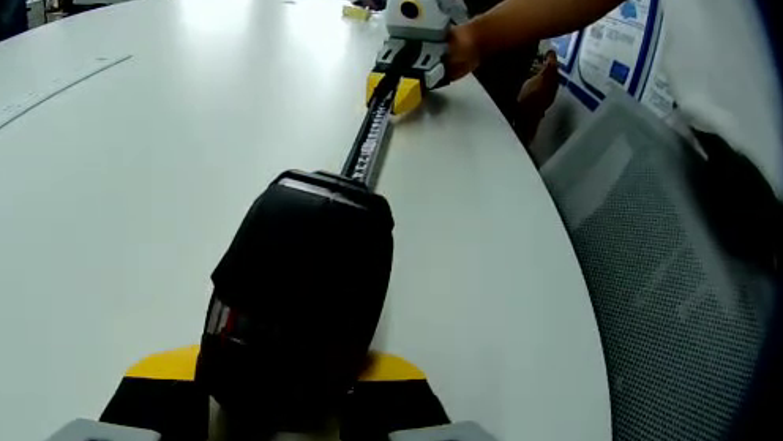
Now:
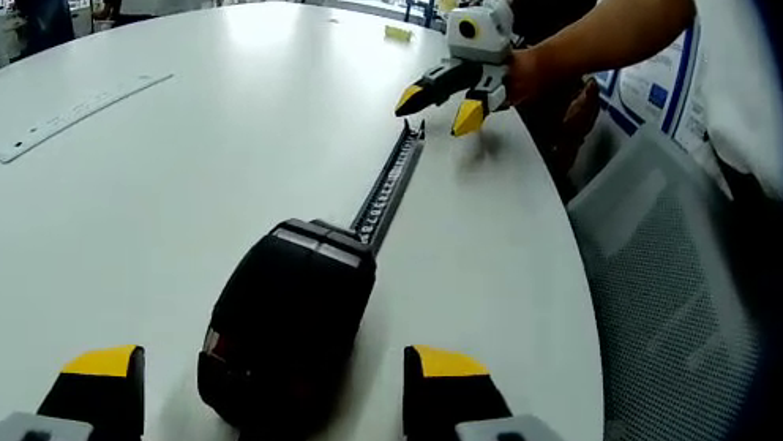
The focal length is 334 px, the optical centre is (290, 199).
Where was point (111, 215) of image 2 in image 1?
[76, 197]
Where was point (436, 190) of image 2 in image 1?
[412, 157]
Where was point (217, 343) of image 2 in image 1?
[227, 320]
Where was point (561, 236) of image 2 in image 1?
[537, 200]
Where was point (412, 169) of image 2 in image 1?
[387, 142]
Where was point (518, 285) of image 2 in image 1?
[504, 246]
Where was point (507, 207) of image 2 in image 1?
[482, 173]
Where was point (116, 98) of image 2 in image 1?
[74, 81]
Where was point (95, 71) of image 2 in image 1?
[51, 58]
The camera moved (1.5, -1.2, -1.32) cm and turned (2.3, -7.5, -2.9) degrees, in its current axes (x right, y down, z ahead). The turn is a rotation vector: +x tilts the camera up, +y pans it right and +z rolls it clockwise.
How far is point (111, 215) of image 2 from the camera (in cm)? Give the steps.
Same point in image 1: (76, 197)
Lens distortion: too large to triangulate
Estimated depth: about 22.2 cm
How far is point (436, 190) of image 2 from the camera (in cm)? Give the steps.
Same point in image 1: (412, 157)
Lens distortion: too large to triangulate
Estimated depth: about 28.5 cm
